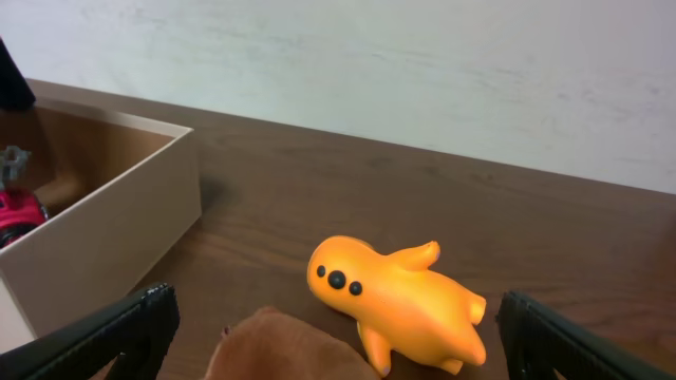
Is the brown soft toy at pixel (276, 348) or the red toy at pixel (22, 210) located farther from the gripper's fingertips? red toy
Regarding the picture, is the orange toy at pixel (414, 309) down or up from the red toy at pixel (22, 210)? down
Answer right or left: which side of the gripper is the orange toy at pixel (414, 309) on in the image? right
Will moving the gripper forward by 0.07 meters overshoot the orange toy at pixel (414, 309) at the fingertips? no
